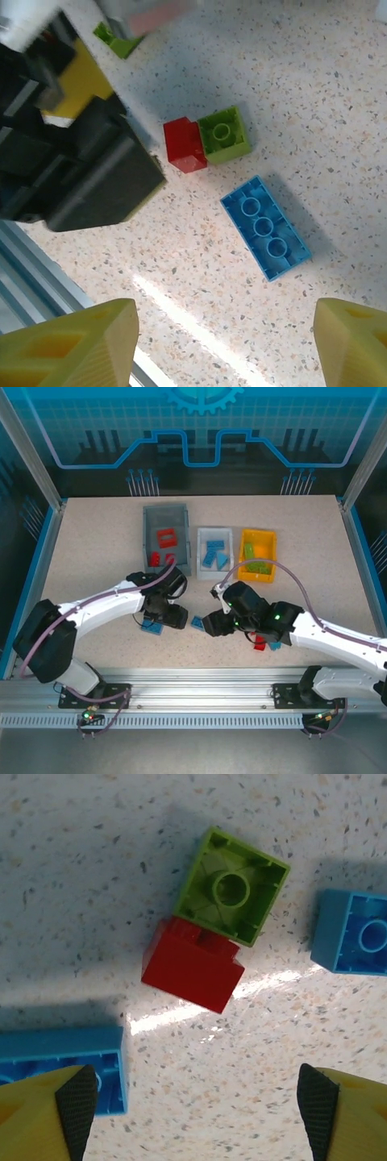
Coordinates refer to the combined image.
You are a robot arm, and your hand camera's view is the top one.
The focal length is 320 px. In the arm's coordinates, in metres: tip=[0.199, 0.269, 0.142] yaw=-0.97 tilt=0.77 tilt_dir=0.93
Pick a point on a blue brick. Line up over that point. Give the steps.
Blue brick: pixel (266, 227)
Going straight down, the gripper lands at: (282, 295)
Gap right in the image: about -0.006 m
Gap up in the image: about 0.043 m
Image right, in the arm's axes = (cos(yaw), sin(yaw)) = (cos(-0.97), sin(-0.97)) = (0.565, -0.825)
Image up, in the arm's axes = (-sin(yaw), cos(yaw)) = (0.825, 0.565)
Move = gap right * image right + gap up * image up = -0.006 * (0.565, -0.825) + 0.043 * (0.825, 0.565) = (0.032, 0.029) m
Goal = tip + move = (0.199, 0.269) + (0.032, 0.029) = (0.231, 0.298) m
Length of the move = sqrt(0.032^2 + 0.029^2) = 0.043 m
Lined up before moving (within 0.02 m)? 0.043 >= 0.02, so no
